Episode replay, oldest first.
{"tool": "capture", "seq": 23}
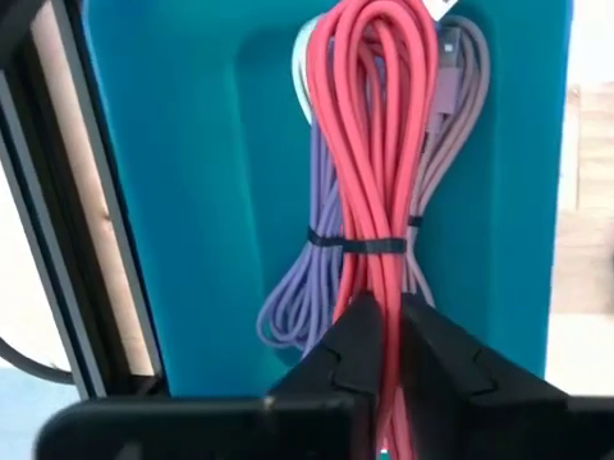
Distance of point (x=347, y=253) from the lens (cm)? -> About 10.3 cm.
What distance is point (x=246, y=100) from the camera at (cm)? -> Somewhere near 16.3 cm.
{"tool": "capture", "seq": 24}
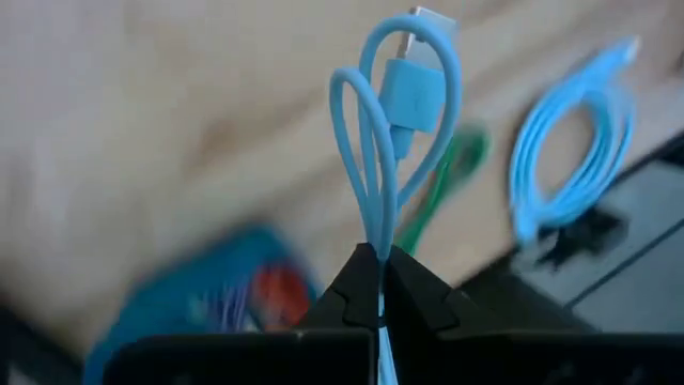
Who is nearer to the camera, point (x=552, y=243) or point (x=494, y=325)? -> Should be point (x=494, y=325).
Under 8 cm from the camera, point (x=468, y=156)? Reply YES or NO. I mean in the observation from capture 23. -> NO
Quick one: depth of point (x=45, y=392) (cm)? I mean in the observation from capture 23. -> About 30.5 cm.
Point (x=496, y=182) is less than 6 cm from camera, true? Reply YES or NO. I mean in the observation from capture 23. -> NO
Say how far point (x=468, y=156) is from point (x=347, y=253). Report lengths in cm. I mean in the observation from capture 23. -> The distance is about 6.7 cm.
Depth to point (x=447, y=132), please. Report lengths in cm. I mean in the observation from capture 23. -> Somewhere near 13.1 cm.
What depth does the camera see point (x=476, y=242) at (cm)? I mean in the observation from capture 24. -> The depth is 33.7 cm.
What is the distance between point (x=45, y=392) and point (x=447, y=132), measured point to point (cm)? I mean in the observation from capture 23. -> About 32.2 cm apart.
